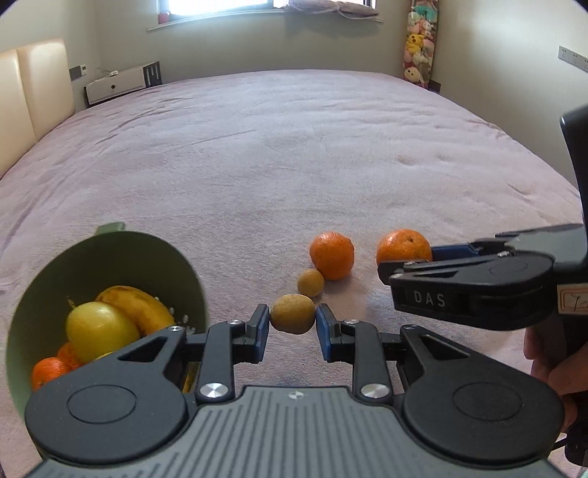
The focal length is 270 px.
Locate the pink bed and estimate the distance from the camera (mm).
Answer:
(294, 154), 471 mm

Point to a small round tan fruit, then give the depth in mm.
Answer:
(292,313), 149 mm

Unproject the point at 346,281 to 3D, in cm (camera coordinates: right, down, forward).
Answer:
(5.1, 3.5, 27.3)

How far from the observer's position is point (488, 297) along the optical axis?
3.21 inches

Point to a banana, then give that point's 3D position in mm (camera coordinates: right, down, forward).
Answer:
[141, 307], at (-136, 53, 210)

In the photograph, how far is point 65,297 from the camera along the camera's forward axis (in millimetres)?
192

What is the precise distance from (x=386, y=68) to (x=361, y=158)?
216.8 centimetres

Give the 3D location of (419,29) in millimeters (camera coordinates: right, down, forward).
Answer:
(1017, -1783, 1542)

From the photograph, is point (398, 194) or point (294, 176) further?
point (294, 176)

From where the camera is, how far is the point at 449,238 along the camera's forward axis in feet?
1.031

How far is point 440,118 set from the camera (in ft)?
2.364

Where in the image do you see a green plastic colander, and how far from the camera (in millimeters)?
[110,253], 216 millimeters

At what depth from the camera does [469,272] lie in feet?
0.341

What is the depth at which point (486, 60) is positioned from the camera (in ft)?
4.146

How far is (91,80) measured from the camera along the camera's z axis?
129.3cm

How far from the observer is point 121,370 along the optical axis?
2.39 inches

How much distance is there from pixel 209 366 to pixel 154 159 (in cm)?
53.2

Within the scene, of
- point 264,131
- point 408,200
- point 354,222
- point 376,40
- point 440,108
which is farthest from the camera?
point 376,40

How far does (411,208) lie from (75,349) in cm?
41.5

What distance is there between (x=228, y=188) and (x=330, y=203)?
0.508 feet

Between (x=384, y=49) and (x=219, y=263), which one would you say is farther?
(x=384, y=49)
